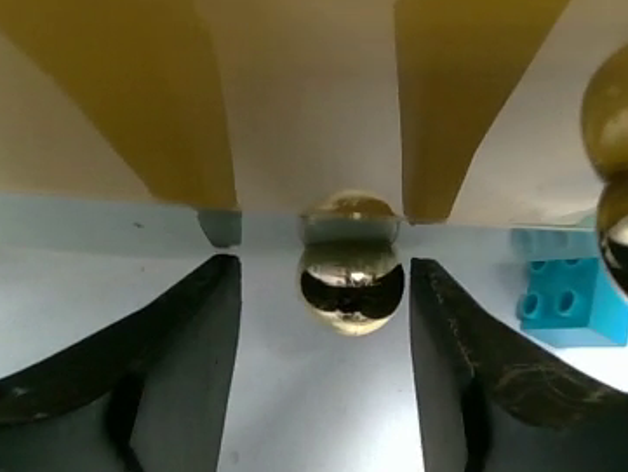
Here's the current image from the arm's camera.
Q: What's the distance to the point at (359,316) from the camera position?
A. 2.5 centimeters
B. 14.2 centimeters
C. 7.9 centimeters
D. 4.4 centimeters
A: B.
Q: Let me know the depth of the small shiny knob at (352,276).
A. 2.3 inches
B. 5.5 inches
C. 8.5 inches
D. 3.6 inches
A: B.
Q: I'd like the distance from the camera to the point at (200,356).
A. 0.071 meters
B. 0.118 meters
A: B.
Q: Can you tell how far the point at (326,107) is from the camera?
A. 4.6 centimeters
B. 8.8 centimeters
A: B.
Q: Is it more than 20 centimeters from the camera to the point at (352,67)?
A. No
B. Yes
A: A.
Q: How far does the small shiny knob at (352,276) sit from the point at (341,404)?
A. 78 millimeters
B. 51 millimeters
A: A.
